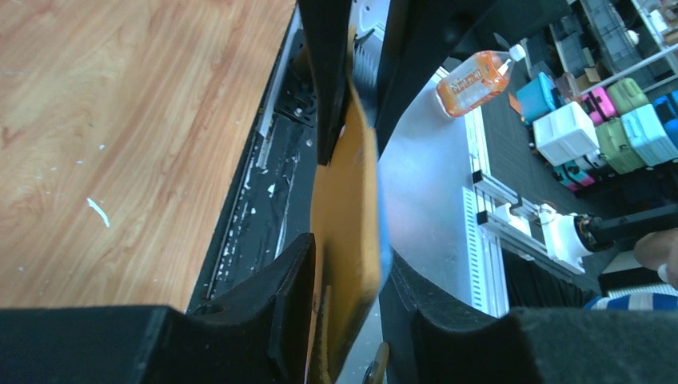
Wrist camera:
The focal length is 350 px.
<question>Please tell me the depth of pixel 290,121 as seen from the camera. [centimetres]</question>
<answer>53.0</answer>
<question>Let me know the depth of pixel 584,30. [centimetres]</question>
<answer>420.3</answer>
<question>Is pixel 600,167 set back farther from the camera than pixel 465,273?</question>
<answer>yep</answer>
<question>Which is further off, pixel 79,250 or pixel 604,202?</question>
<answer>pixel 604,202</answer>
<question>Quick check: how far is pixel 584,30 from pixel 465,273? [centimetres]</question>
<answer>496.7</answer>
